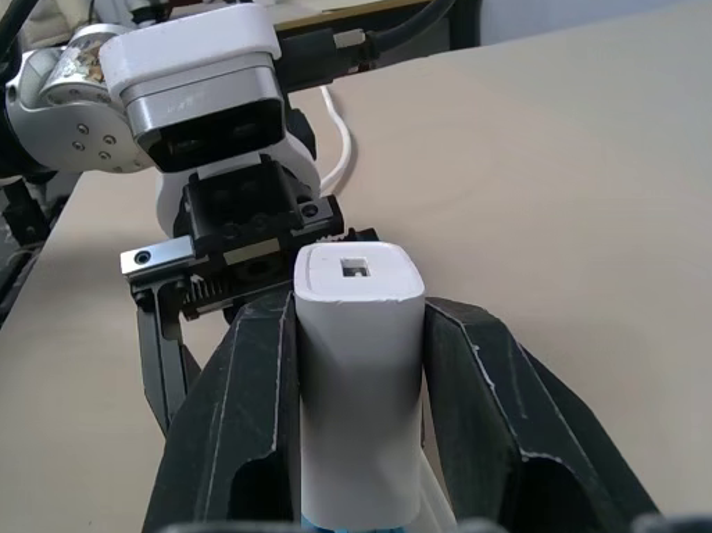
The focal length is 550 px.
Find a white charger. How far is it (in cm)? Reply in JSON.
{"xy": [360, 367], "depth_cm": 8.8}
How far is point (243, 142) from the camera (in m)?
0.160
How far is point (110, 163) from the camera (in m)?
0.258
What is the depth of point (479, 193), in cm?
32.2
